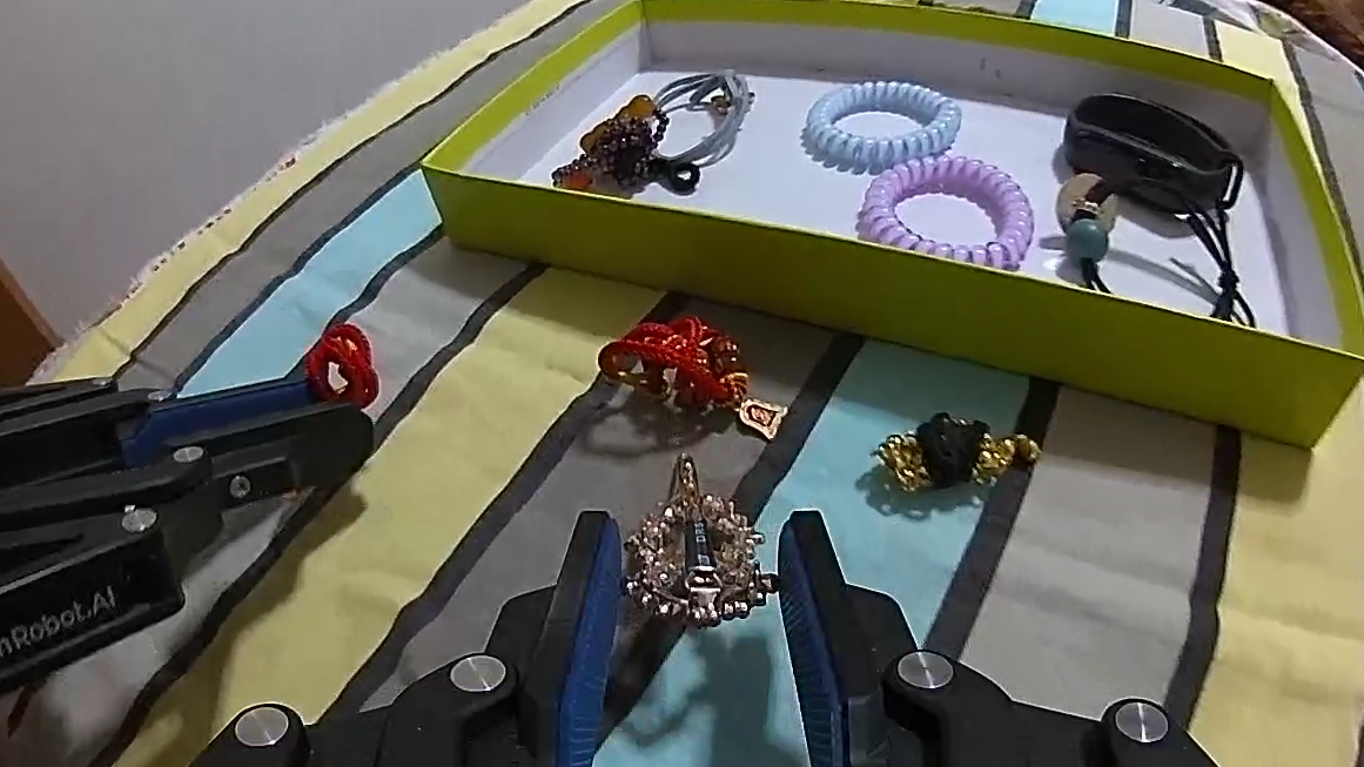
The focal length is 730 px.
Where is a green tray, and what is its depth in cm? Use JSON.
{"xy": [887, 283], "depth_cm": 16.4}
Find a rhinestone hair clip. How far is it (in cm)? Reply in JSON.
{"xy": [696, 559], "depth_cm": 13.1}
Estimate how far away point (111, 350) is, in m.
0.241
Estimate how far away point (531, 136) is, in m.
0.265
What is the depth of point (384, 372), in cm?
20.3
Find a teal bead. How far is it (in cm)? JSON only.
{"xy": [1093, 236], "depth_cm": 17.7}
